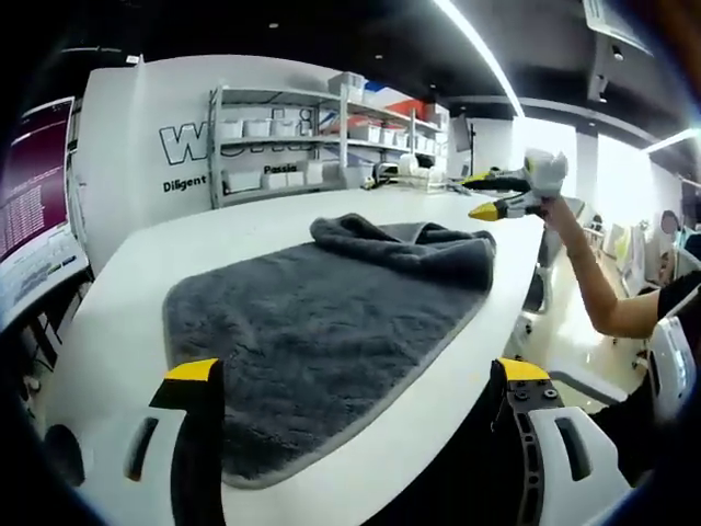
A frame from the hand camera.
front-most of the spot at pixel x=295, y=123, the spot at pixel x=358, y=327 - the spot at pixel x=358, y=327
the spot at pixel x=287, y=171 depth value - 2.9 meters
depth order the spot at pixel x=358, y=242 vs the spot at pixel x=352, y=195 - farther - the spot at pixel x=352, y=195
the spot at pixel x=278, y=107 z distance from camera - 2.4 meters
